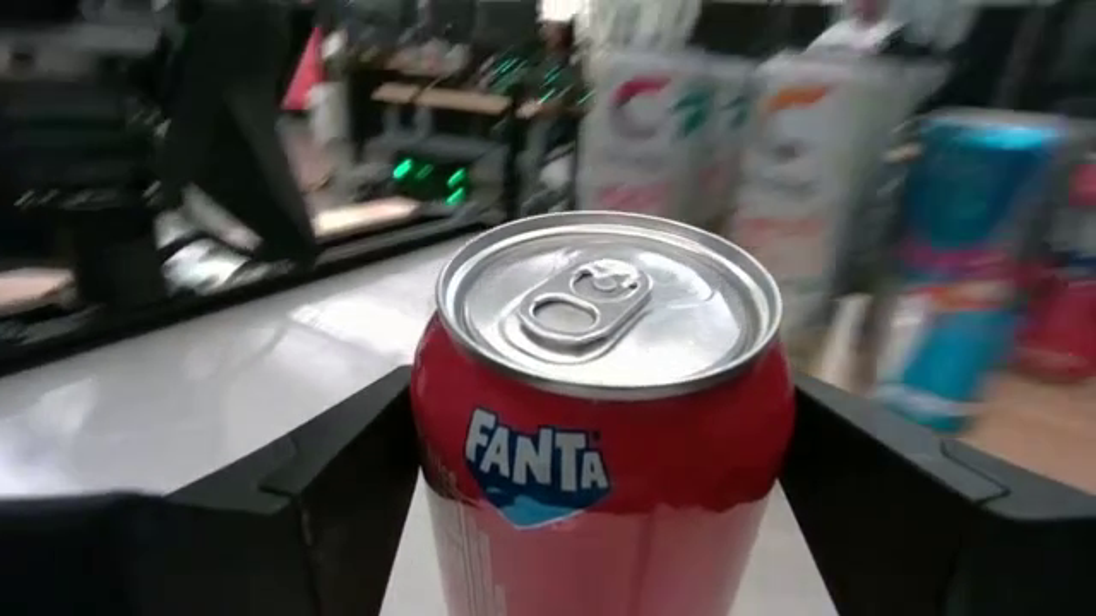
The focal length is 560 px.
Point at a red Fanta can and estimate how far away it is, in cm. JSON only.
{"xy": [601, 445], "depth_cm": 7.5}
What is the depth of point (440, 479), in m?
0.09
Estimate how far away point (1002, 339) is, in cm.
22.9
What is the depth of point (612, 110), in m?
0.30
